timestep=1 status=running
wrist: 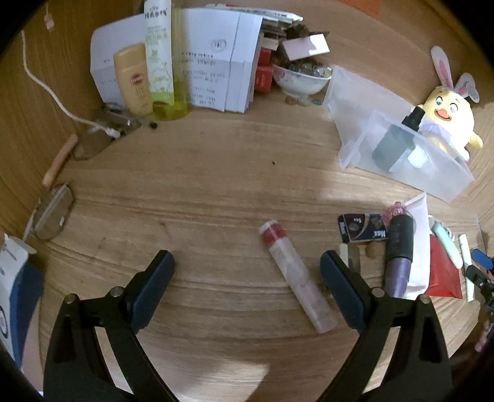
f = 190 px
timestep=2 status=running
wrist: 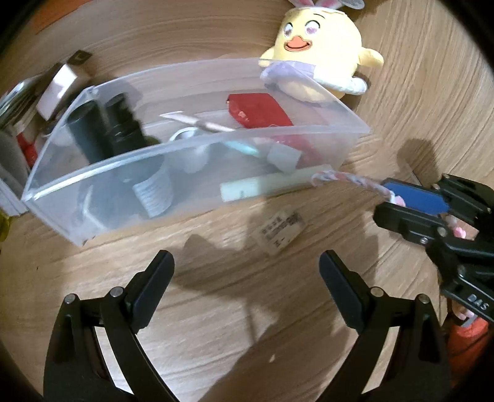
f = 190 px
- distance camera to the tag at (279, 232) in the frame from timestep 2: 14cm
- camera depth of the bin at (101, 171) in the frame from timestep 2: 7cm
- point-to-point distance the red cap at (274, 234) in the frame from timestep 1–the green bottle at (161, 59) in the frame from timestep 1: 20cm
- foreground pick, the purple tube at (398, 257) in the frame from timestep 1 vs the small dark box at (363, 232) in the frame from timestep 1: the purple tube
